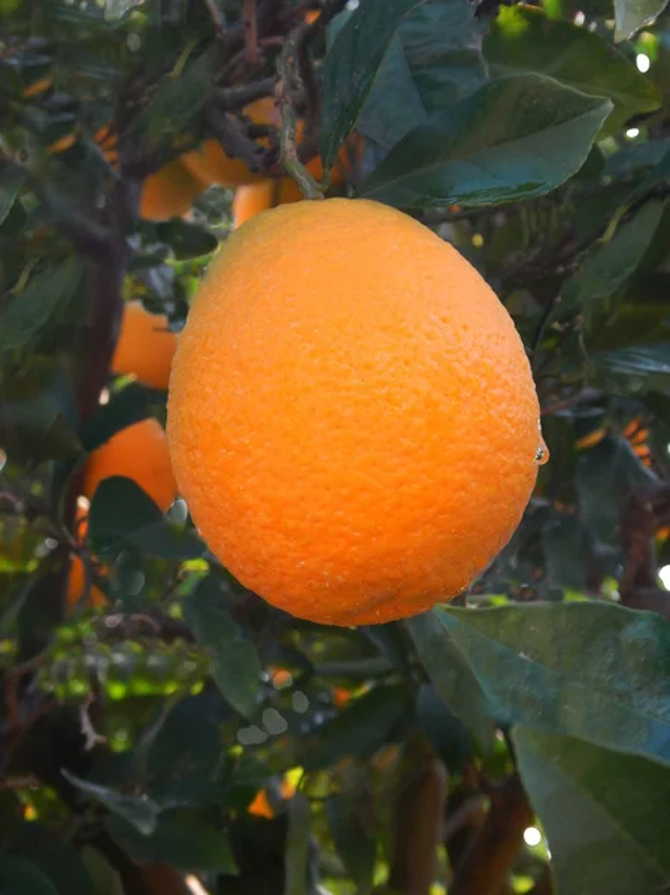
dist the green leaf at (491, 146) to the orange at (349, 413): 72 mm
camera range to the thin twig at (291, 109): 317 mm
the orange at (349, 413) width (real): 74 mm
